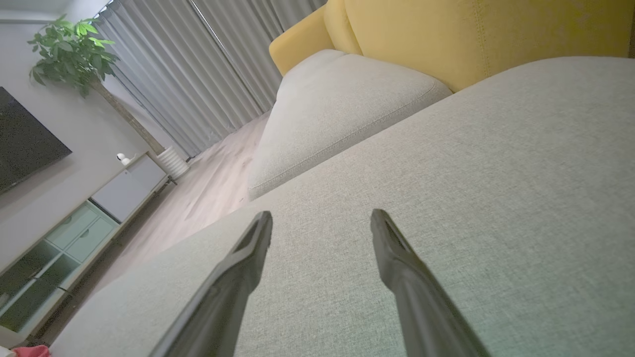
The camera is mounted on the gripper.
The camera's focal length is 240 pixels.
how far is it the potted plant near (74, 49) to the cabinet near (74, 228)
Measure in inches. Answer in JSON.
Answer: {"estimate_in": 74.8}
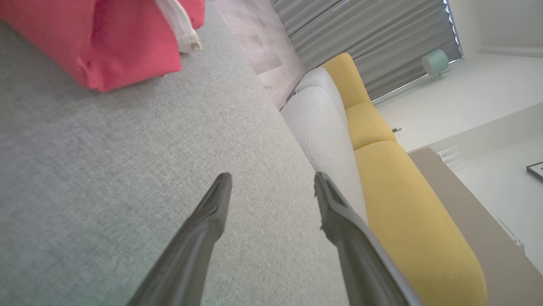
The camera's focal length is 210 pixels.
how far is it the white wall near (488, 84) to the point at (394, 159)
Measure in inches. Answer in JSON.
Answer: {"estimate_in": 67.6}
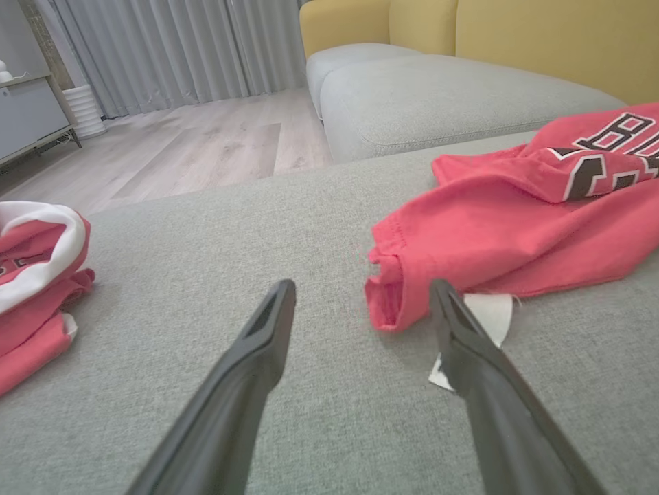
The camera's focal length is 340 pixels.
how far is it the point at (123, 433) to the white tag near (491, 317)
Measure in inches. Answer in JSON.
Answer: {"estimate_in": 7.3}
